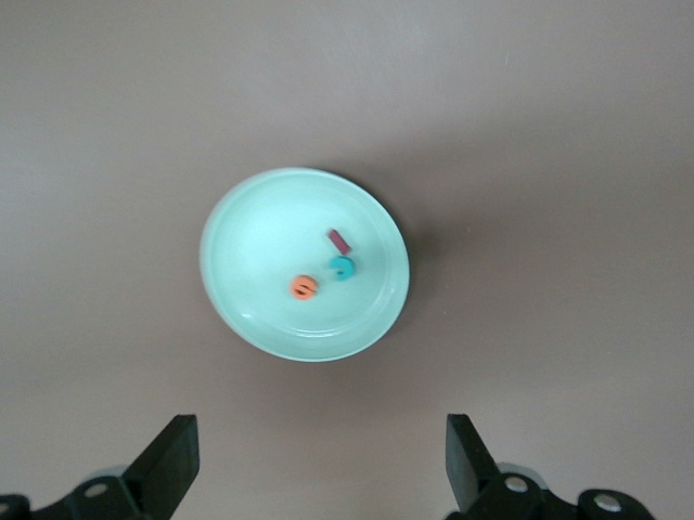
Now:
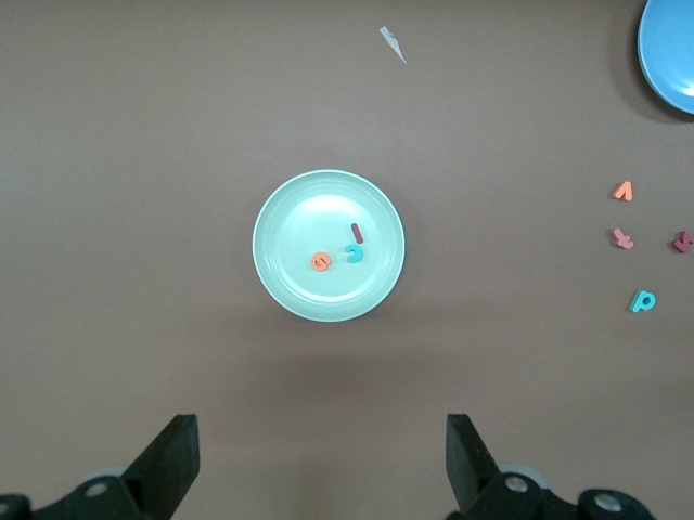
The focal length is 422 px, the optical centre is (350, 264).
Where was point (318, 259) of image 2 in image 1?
[299, 287]
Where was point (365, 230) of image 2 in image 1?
[350, 234]
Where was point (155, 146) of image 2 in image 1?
[54, 191]
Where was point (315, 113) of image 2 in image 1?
[233, 87]
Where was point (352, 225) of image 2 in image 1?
[331, 233]
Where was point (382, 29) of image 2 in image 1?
out of view
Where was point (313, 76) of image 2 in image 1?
[214, 30]
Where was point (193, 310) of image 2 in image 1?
[176, 368]
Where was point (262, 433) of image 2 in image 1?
[297, 474]
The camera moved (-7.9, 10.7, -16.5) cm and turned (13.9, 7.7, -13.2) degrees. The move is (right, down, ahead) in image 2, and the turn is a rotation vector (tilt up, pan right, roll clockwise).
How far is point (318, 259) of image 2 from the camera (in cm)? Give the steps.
Same point in image 1: (299, 287)
Lens distortion: small
Without the rotation = (299, 287) rotated by (-13.9, -7.7, 13.2) degrees = (220, 374)
Parallax in y = 374 − 259 = 115 px
Pixels from centre = 374 − 264 = 110 px
Depth = (focal length × move down − pixels from centre × move ahead) ÷ parallax = (422 × 10.7 − 110 × (-16.5)) ÷ 115 = (4515.4 − (-1815)) ÷ 115 = 6330.4 ÷ 115 = 55.0 cm
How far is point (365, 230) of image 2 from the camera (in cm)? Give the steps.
Same point in image 1: (350, 234)
Lens distortion: small
Without the rotation = (350, 234) rotated by (-13.9, -7.7, 13.2) degrees = (288, 331)
Parallax in y = 331 − 230 = 101 px
Pixels from centre = 331 − 264 = 67 px
Depth = (focal length × move down − pixels from centre × move ahead) ÷ parallax = (422 × 10.7 − 67 × (-16.5)) ÷ 101 = (4515.4 − (-1105.5)) ÷ 101 = 5620.9 ÷ 101 = 55.7 cm
